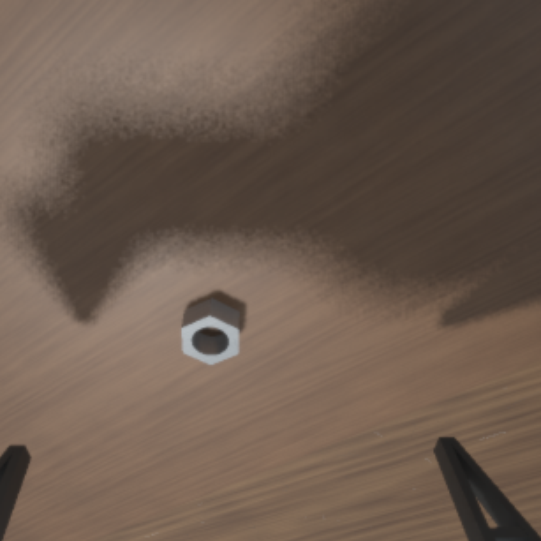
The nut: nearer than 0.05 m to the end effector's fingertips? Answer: Yes
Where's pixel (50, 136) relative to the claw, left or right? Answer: Left
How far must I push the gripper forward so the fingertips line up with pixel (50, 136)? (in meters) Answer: About 0.040 m
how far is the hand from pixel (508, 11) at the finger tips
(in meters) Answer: About 0.110 m
